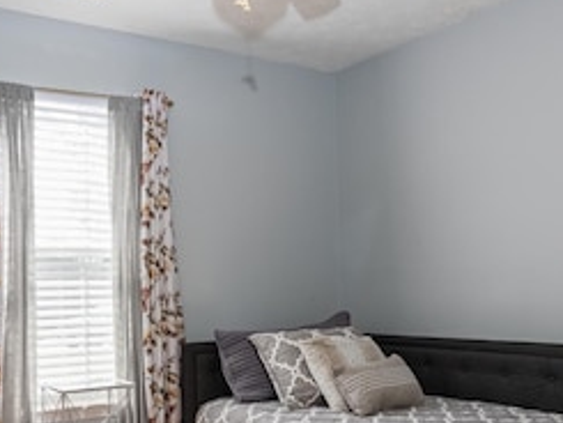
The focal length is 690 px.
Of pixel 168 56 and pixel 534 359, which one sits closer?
pixel 534 359

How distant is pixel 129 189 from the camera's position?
11.4 ft

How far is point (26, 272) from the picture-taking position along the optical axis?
3091 mm

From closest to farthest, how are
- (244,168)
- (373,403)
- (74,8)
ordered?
1. (373,403)
2. (74,8)
3. (244,168)

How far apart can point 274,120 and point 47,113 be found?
1.28 meters

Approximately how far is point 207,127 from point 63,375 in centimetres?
151

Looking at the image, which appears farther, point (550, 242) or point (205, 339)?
point (205, 339)

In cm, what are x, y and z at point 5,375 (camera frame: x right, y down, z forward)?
(-122, 74, 300)

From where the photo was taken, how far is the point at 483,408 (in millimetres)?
2817

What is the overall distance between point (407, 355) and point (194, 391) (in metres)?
1.10

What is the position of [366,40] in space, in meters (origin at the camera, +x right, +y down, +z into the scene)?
(0.45, -0.88, 3.79)

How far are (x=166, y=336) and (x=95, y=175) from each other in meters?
0.86

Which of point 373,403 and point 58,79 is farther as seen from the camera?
point 58,79

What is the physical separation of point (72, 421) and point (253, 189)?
1.59 m

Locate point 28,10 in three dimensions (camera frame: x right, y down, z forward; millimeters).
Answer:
(-1146, -887, 3326)

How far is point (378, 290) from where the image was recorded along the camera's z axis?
3.92 meters

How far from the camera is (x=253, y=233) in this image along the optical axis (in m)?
3.90

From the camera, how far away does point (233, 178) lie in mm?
3871

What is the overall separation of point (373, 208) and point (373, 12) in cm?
108

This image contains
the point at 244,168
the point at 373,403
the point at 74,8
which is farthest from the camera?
the point at 244,168

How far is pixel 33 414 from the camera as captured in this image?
304 centimetres

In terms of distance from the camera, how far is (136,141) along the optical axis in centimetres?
352

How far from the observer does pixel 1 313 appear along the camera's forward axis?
3014mm
